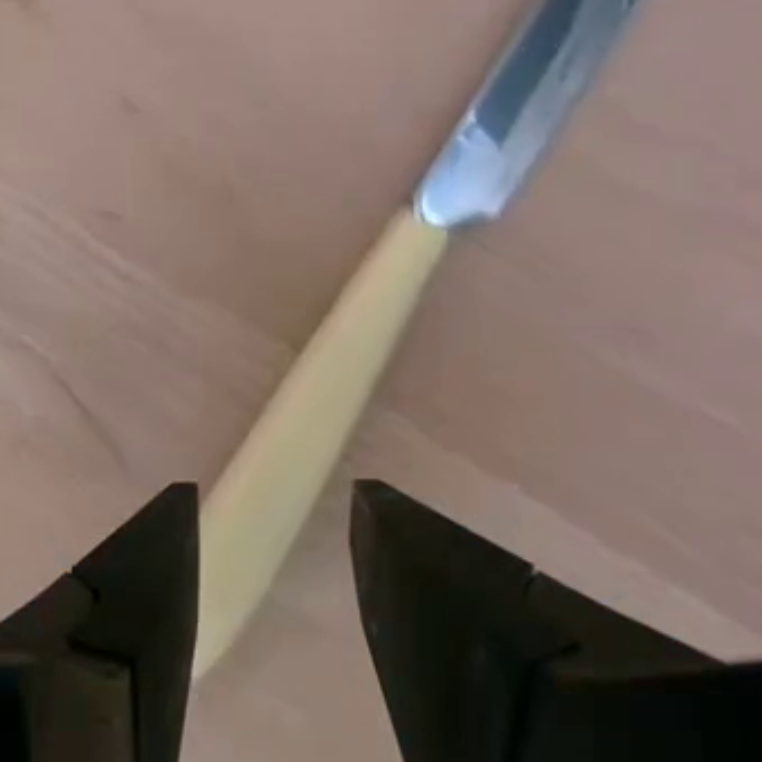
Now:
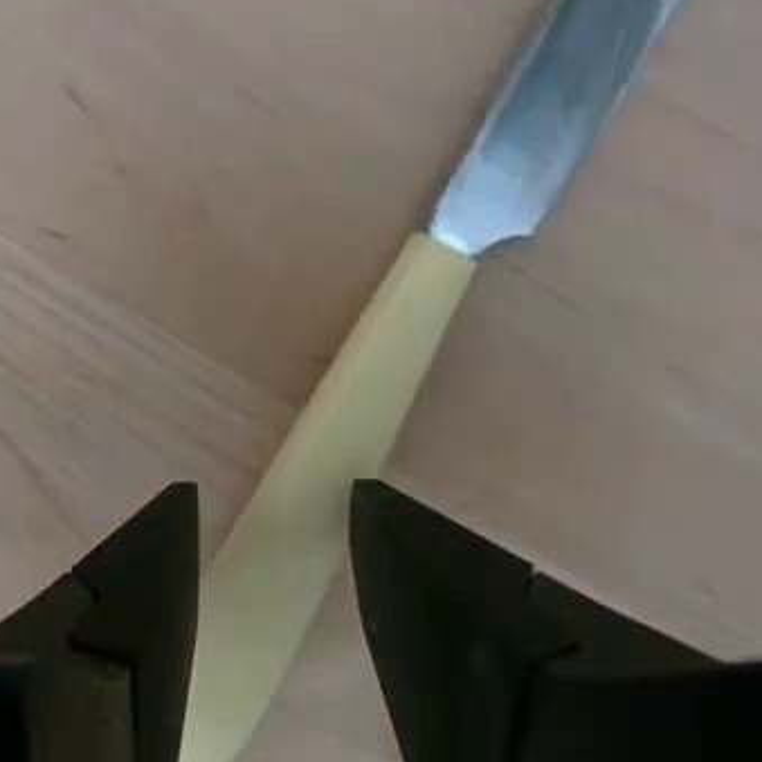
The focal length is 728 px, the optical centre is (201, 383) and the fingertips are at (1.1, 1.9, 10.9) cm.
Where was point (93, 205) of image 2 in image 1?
[136, 191]
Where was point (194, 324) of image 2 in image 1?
[220, 289]
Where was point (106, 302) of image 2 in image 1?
[149, 272]
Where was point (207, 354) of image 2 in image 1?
[231, 312]
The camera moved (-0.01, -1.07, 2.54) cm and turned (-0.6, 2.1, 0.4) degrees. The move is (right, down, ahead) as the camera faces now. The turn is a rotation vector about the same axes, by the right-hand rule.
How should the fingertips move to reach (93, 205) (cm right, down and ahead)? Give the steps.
In image 1: (136, 191)
Lens distortion: small, but there's too little parallax to triangulate reliably
Depth by eye ~ 12.0 cm
Right of the camera = (x - centre x) * depth / focal length = (93 - 201) * 12.0 / 728 = -1.8 cm
Down from the camera = (y - centre y) * depth / focal length = (205 - 383) * 12.0 / 728 = -2.9 cm
Offset = (right, down, depth) - fingertips = (-1.8, -2.9, 12.0) - (1.1, 1.9, 10.9) = (-2.9, -4.8, 1.1) cm
Would the fingertips close on that exact spot? no
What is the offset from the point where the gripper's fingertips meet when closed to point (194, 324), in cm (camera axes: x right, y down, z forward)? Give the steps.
In image 1: (220, 289)
Lens distortion: small
Corrected for the turn = (220, 289) rotated by (0.6, -2.1, -0.4) degrees = (193, 281)
Shift in y = 281 - 324 = -43 px
Pixels from centre = 281 - 383 = -102 px
Depth = (focal length * move down - pixels from centre * move ahead) / shift = (728 * (-1.07) - (-102) * 2.54) / (-43) = (-778.96 - (-259.08)) / (-43) = -519.88 / (-43) = 12.1 cm
Right of the camera = (x - centre x) * depth / focal length = (194 - 201) * 12.1 / 728 = -0.1 cm
Down from the camera = (y - centre y) * depth / focal length = (324 - 383) * 12.1 / 728 = -1.0 cm
Offset = (right, down, depth) - fingertips = (-0.1, -1.0, 12.1) - (1.1, 1.9, 10.9) = (-1.2, -2.9, 1.2) cm
Would the fingertips close on that exact spot? no
